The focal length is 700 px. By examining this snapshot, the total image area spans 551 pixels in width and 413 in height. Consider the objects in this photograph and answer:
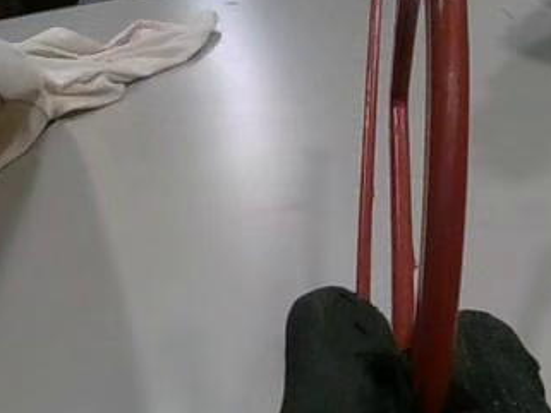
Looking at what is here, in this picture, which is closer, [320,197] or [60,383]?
[60,383]

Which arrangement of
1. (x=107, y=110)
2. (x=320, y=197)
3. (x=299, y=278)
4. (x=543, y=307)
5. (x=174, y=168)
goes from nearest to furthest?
(x=543, y=307) < (x=299, y=278) < (x=320, y=197) < (x=174, y=168) < (x=107, y=110)

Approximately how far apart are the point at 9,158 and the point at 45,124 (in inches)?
1.87

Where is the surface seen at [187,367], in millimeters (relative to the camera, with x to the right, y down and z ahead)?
(-30, 57, 245)

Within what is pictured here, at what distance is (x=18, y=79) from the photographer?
17.28 inches

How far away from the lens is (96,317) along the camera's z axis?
28.1 centimetres

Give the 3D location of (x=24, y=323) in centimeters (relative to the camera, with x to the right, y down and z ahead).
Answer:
(-9.9, 4.7, 28.7)

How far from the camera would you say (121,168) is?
0.400m

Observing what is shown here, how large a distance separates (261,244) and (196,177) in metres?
0.083

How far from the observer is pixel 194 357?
24.9cm

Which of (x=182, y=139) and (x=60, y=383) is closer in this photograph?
(x=60, y=383)

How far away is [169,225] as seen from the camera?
33.7 centimetres

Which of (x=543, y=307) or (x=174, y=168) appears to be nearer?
(x=543, y=307)

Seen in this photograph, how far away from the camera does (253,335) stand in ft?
0.833

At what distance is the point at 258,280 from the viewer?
28.3 centimetres

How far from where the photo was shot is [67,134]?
458mm

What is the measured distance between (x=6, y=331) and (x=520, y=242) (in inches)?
8.28

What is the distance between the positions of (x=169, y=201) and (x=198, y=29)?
0.255m

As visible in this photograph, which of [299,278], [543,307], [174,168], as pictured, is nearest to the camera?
[543,307]

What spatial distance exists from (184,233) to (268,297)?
7.0cm

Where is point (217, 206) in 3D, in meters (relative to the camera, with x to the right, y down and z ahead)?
(-0.027, 0.000, 0.344)

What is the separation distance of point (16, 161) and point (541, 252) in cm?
31.0

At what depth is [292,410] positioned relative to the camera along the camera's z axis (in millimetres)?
66
